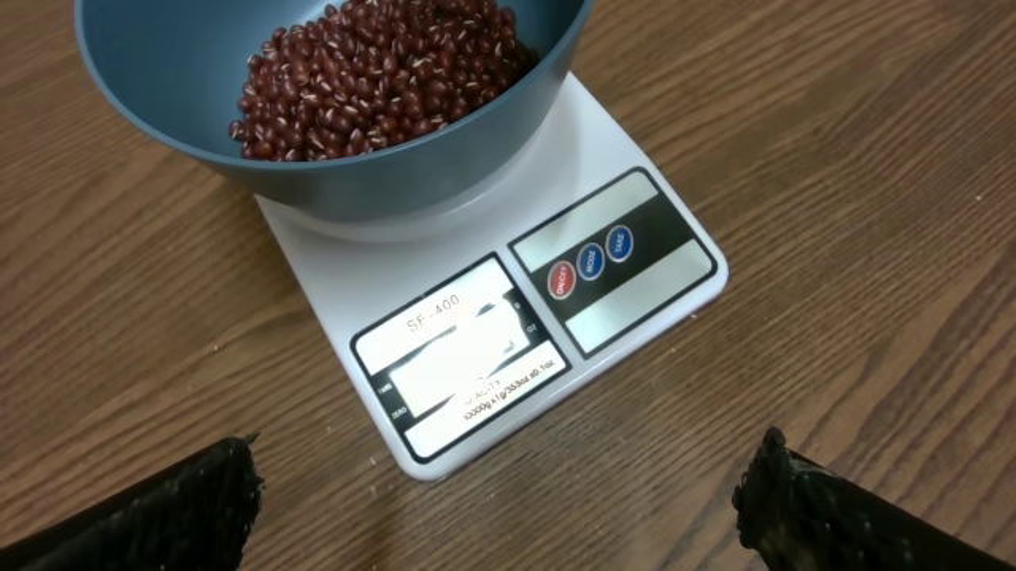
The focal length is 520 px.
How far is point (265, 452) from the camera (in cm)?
20.6
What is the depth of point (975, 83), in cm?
25.3
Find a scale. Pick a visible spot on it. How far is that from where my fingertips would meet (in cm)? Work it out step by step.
Where the fingertips would meet: at (504, 469), depth: about 9.5 cm
Scale: at (484, 298), depth: about 20.4 cm
Forward = object depth - fingertip depth = 20.4 - 9.5 = 10.9 cm
Right of the fingertips: about -0.9 cm
Down from the fingertips: about -2.9 cm
Distance = sqrt(forward^2 + right^2 + down^2) = sqrt(10.9^2 + (-0.9)^2 + (-2.9)^2) = 11.3 cm
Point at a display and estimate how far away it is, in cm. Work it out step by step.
Pixel: (461, 354)
Edge pixels: (383, 403), (530, 310)
Apparent size = sqrt((530 - 383)^2 + (403 - 310)^2) = 174 px
Physical size: about 6.6 cm
Distance from the camera = focal length * physical size / apparent size = 520 * 6.6 / 174 = 19.7 cm
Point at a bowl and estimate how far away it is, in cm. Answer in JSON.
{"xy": [167, 48], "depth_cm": 18.7}
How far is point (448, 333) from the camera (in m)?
0.20
